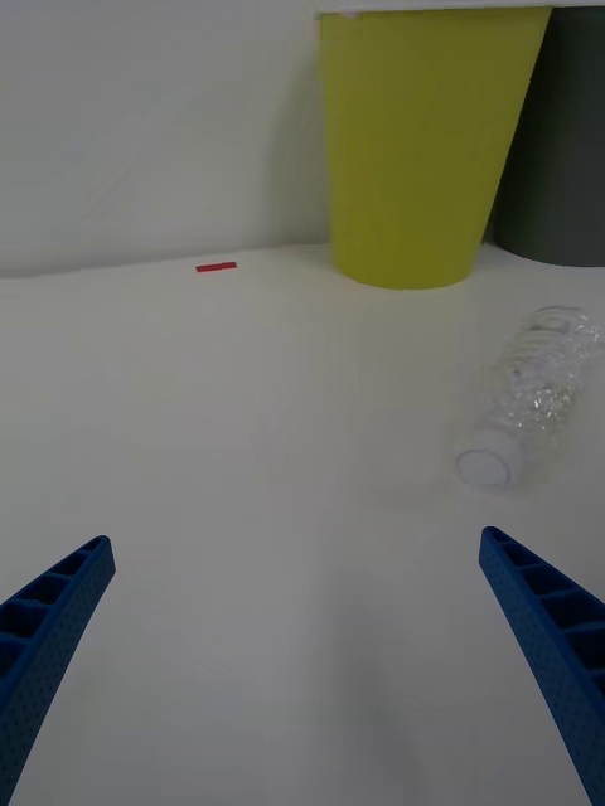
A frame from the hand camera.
### is the bottle at (536, 382) thinner than 3 inches across
(A) No
(B) Yes
B

### Work out how far the bottle at (536, 382) is from the camera's viewpoint.
(A) 3 inches
(B) 7 inches
(C) 11 inches
(D) 4 inches
C

